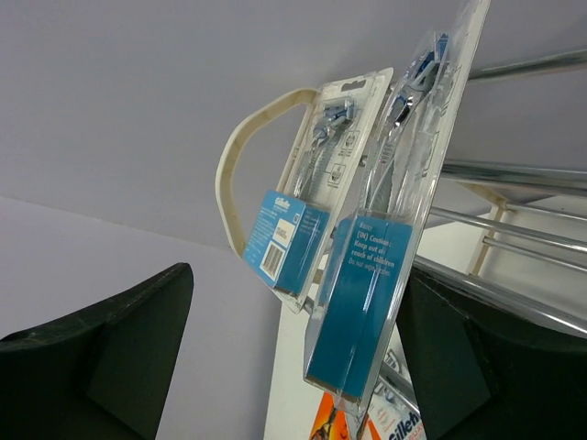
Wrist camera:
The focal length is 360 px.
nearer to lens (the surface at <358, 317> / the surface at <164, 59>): the surface at <358, 317>
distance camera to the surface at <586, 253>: 42.7 centimeters
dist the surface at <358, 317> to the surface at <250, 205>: 56.8 centimeters
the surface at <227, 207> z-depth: 34.0 centimeters
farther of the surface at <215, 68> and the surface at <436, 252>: the surface at <436, 252>
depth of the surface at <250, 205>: 67.3 centimeters
